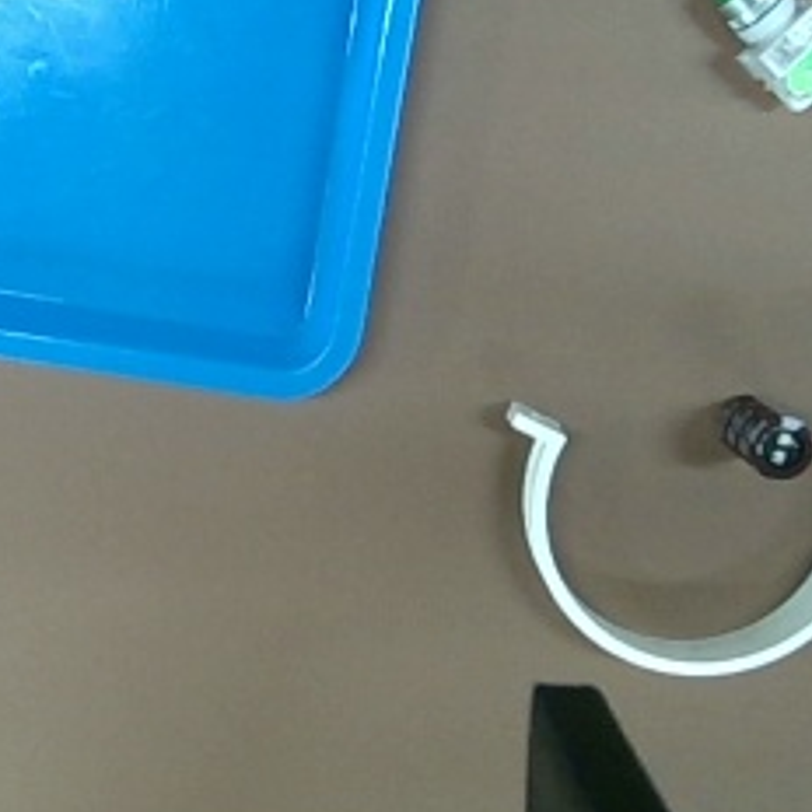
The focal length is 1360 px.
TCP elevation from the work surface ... 481 mm.
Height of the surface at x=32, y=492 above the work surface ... 0 mm.
